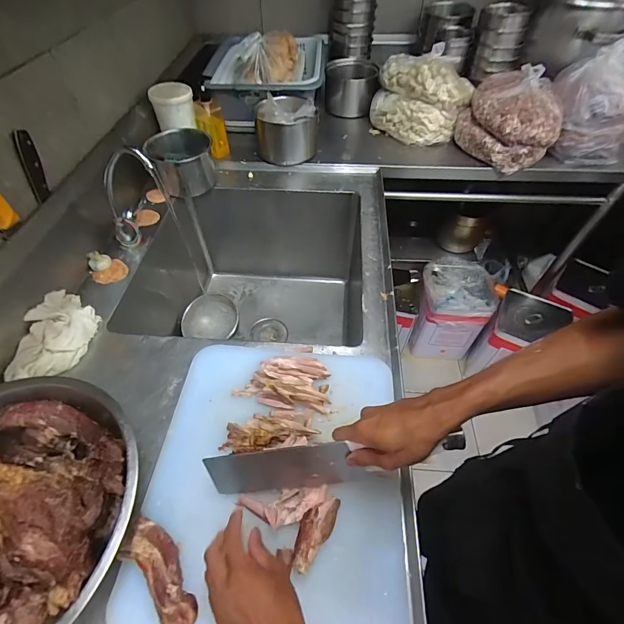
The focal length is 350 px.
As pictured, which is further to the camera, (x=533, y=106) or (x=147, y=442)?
(x=533, y=106)

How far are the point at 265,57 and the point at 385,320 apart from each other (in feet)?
3.16

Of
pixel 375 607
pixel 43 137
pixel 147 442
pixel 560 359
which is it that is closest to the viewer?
pixel 560 359

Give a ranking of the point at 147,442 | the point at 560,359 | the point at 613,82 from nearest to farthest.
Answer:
the point at 560,359
the point at 147,442
the point at 613,82

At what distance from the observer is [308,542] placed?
43.6 centimetres

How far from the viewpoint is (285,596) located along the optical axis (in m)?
0.37

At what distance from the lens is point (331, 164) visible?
1054 millimetres

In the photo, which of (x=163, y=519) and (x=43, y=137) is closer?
(x=163, y=519)

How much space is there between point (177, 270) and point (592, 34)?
1.44 meters

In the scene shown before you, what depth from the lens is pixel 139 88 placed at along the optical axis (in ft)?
3.21

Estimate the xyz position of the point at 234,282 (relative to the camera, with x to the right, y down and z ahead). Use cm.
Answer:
(-28.0, -10.7, 125.2)

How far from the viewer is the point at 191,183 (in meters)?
0.95

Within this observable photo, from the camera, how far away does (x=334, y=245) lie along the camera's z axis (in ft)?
3.87

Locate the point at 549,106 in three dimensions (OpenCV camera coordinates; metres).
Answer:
(0.656, -0.571, 0.982)

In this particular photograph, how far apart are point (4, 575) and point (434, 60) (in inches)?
56.40

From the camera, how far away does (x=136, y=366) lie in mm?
644

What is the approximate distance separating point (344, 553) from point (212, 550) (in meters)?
0.17

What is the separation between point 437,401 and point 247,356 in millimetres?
341

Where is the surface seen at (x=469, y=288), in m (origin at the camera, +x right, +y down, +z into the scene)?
(0.620, -0.095, 1.409)

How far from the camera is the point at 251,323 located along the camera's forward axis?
1.14m

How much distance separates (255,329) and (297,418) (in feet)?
2.02

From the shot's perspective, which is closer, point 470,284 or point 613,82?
point 613,82

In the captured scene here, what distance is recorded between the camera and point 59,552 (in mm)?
395
